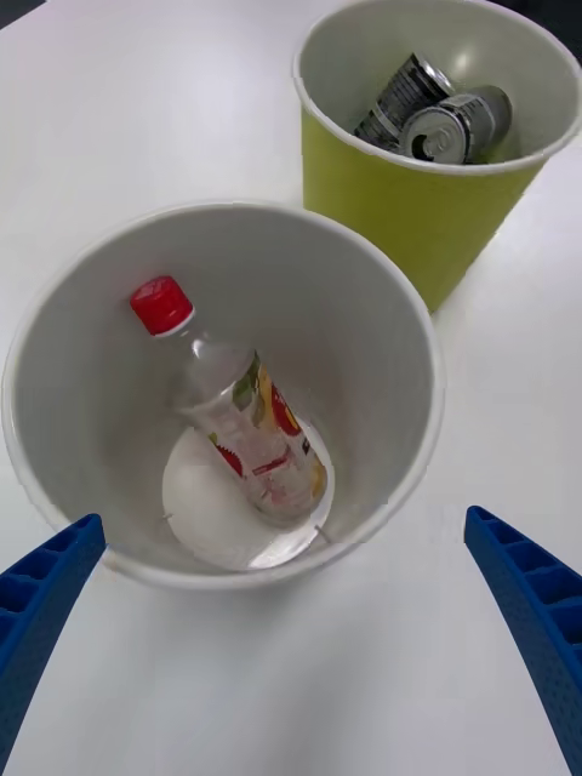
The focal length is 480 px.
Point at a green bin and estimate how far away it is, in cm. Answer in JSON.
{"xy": [399, 211], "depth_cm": 32.8}
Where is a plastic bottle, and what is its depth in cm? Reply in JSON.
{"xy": [237, 409], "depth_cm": 30.3}
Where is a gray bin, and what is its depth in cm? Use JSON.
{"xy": [389, 315], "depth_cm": 26.1}
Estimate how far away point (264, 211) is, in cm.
26.8
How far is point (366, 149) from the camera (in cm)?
29.1
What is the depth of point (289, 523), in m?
0.396
